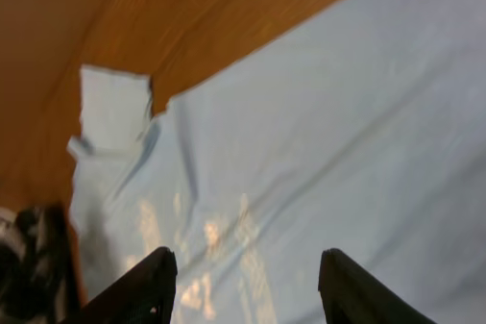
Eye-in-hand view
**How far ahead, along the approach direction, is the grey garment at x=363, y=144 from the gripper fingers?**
0.156 metres

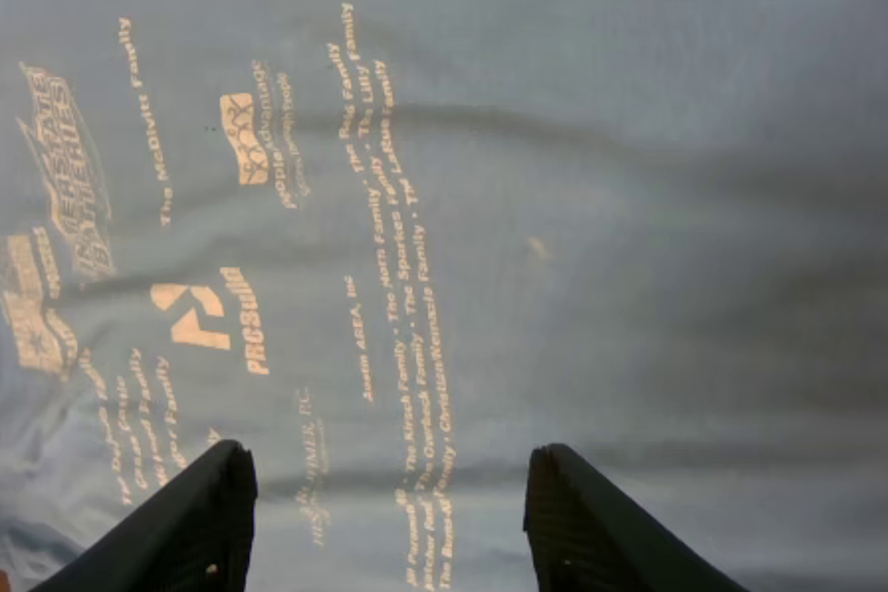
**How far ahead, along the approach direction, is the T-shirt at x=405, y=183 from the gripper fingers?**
0.154 metres

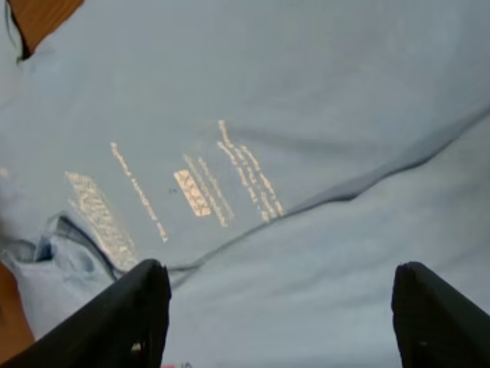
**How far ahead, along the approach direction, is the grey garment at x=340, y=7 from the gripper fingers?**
0.182 metres

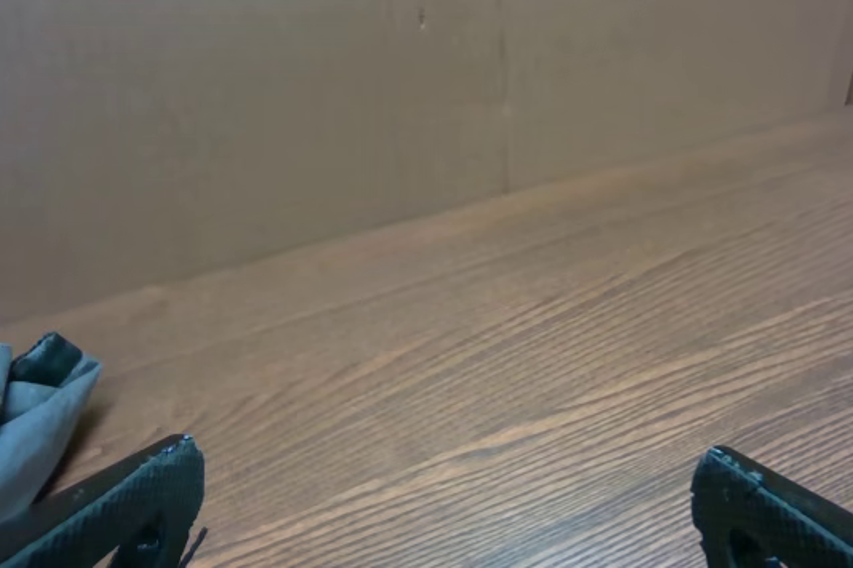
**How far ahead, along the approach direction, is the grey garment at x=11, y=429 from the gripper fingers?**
0.162 metres

